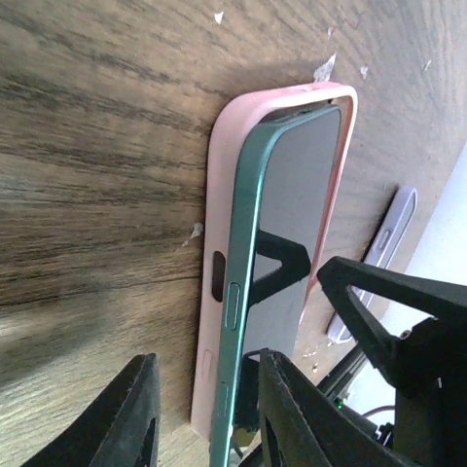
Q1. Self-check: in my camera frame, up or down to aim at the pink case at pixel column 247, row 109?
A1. Shift up, then it points at the pink case.

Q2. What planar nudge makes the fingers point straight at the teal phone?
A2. Correction is 0.021 m to the right and 0.047 m up.

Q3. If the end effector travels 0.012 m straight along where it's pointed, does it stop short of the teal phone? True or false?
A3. True

